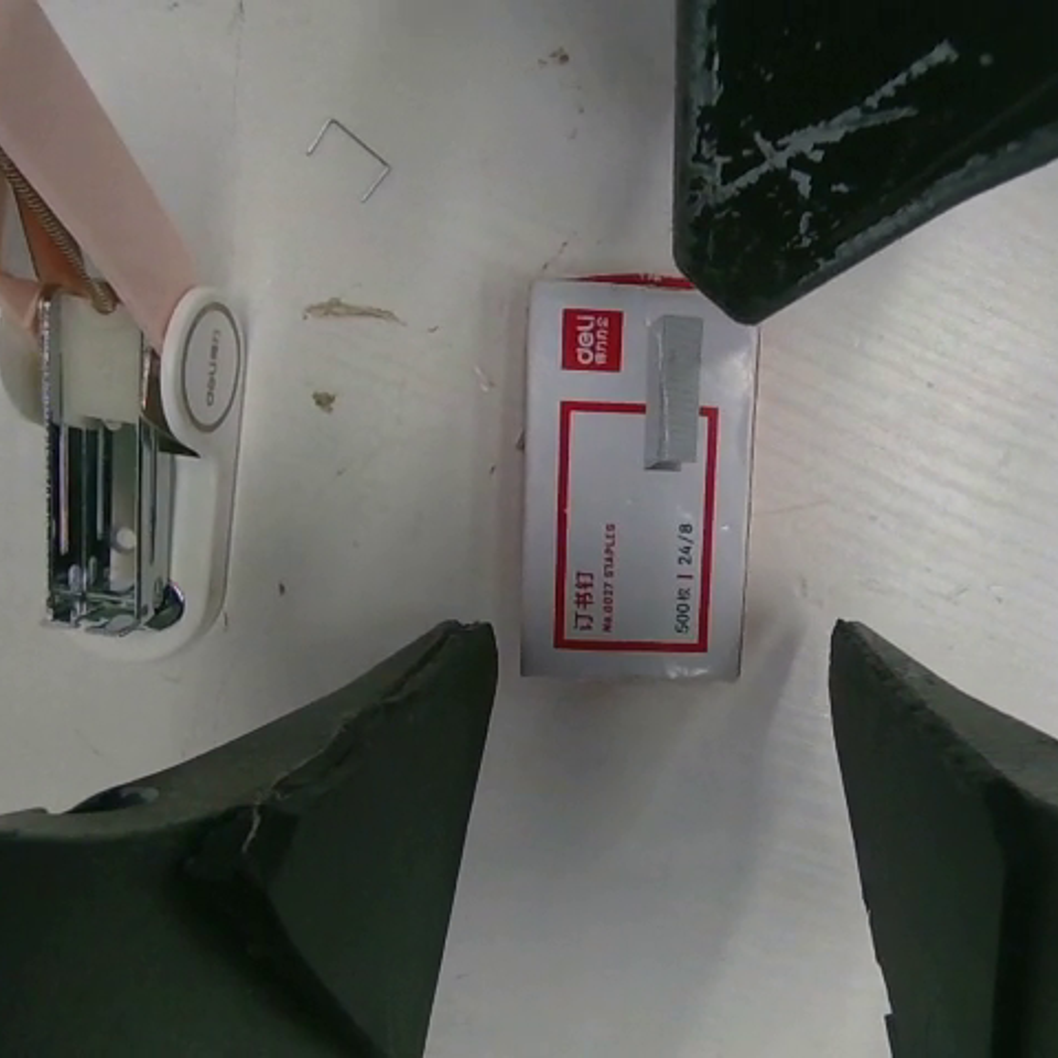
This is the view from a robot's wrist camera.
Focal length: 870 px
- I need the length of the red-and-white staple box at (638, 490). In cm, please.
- Somewhere around 6.9 centimeters.
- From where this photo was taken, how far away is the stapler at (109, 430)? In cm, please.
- About 13.6 centimeters.
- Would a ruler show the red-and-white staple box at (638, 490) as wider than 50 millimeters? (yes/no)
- No
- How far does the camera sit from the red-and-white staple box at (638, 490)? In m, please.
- 0.148 meters, roughly.
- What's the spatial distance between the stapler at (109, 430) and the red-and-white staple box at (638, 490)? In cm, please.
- Best guess: 8.5 centimeters.
